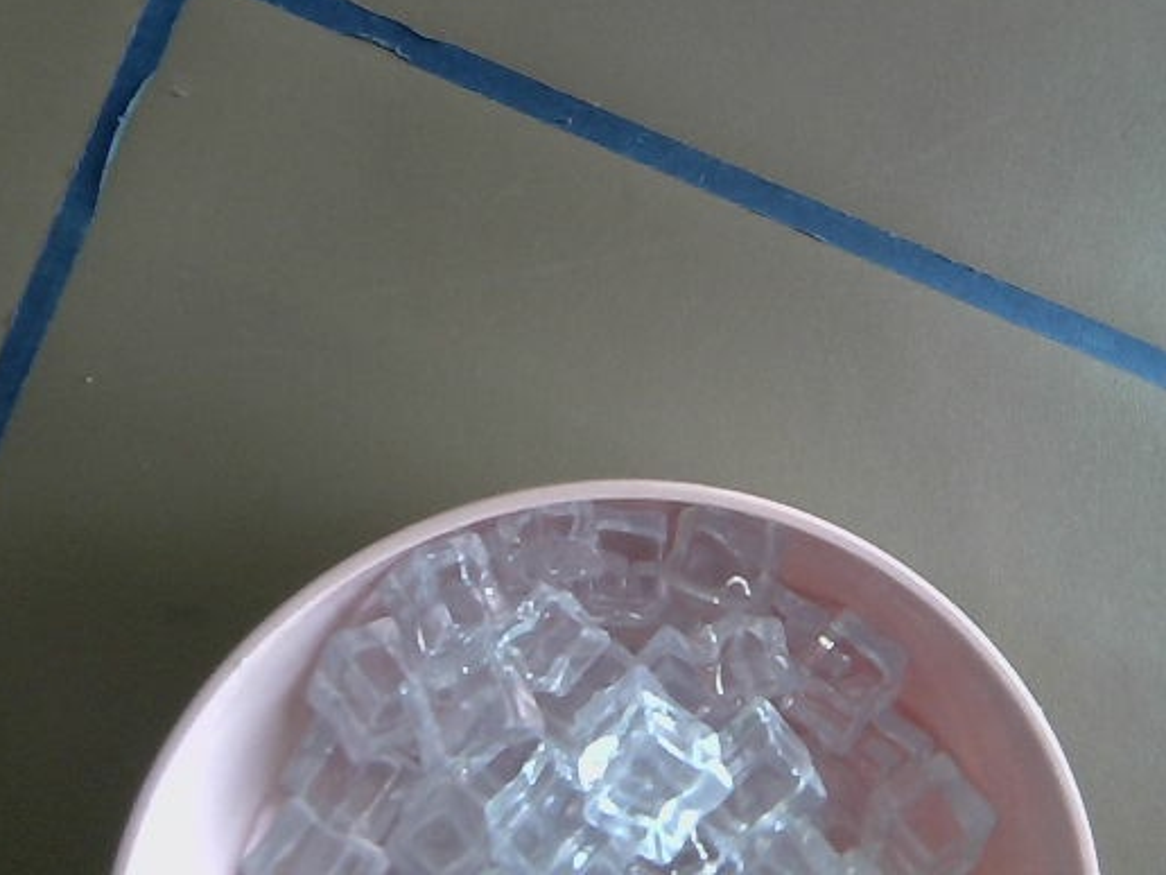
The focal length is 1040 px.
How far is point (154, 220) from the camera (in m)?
0.293
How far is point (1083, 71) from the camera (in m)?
0.305
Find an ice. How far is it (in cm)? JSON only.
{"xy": [654, 774], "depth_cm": 24.7}
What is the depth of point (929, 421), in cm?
30.9
